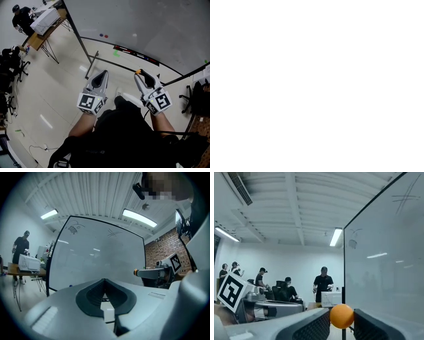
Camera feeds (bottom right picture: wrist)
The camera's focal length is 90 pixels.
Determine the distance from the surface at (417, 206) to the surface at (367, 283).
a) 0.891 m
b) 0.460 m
b
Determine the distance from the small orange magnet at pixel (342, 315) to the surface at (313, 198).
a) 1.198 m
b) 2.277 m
b
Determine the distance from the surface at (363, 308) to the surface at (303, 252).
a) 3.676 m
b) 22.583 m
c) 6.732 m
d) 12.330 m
a
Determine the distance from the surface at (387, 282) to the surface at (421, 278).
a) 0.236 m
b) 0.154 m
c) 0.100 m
b
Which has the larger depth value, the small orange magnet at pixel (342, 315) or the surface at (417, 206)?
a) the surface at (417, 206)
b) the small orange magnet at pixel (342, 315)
a
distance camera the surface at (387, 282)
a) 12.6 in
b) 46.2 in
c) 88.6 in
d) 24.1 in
a
